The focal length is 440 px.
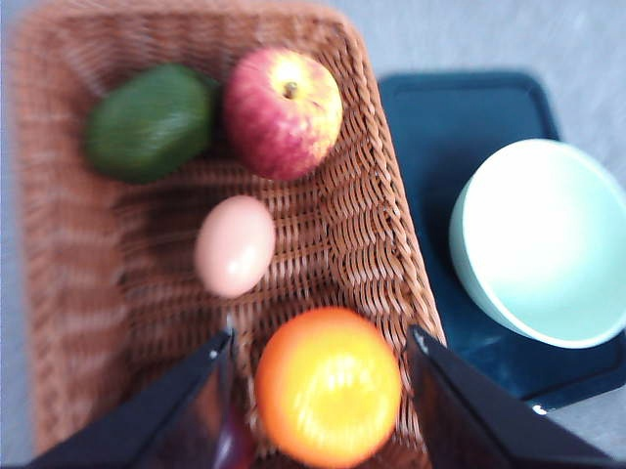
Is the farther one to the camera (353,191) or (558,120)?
(558,120)

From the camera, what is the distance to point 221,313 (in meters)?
0.271

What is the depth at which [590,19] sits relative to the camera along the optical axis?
17.69 inches

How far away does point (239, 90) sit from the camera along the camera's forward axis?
0.795ft

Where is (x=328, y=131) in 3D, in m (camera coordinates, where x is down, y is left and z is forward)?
(-0.059, -0.001, 0.253)

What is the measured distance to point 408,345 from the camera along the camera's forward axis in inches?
4.75

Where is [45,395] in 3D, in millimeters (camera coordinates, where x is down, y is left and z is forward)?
(70, 121, 193)

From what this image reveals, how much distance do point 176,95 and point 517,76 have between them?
29.6 centimetres

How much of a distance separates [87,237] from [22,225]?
0.107 ft

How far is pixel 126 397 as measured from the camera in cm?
23.7

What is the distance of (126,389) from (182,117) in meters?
0.150

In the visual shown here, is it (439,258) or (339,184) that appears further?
(439,258)

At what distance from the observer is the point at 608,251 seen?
0.328 meters

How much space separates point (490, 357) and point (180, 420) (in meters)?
0.286

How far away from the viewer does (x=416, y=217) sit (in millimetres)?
335

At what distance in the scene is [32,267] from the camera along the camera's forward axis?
204 millimetres

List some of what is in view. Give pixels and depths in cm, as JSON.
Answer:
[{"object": "egg", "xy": [236, 245], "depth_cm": 24.5}]

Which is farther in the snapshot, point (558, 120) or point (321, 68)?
point (558, 120)
